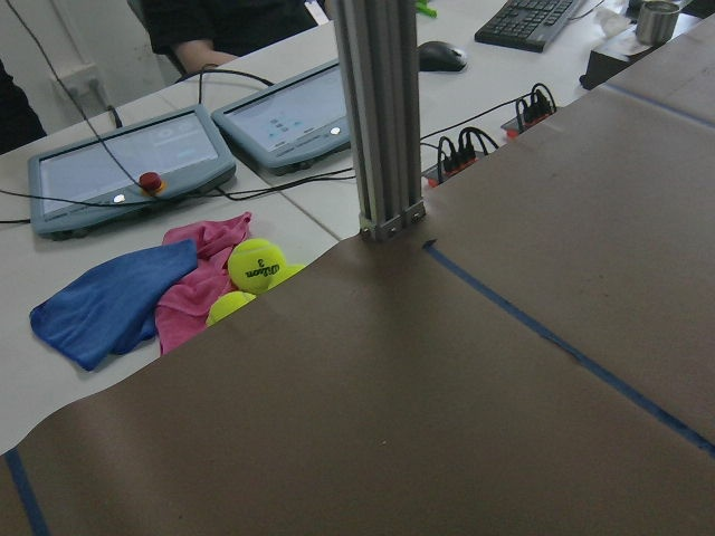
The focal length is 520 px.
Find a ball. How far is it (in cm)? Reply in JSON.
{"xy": [257, 259], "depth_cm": 59.4}
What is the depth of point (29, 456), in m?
0.40
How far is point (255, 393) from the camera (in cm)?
42.1
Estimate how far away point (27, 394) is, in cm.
55.6
